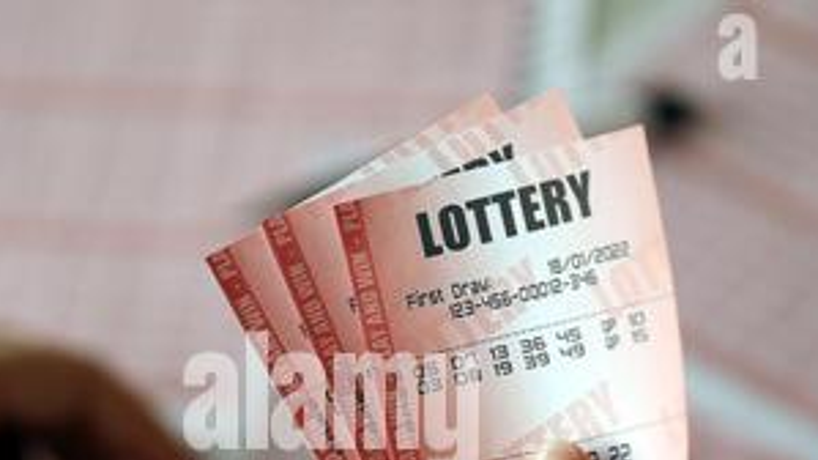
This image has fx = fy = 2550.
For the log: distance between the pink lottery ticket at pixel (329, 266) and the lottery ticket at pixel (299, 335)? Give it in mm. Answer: 17
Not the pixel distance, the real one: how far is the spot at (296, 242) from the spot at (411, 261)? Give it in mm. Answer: 25
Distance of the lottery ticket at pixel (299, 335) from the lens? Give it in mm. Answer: 556
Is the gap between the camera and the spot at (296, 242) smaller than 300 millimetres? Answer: nope
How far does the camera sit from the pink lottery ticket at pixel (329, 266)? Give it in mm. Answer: 551
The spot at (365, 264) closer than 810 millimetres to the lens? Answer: yep
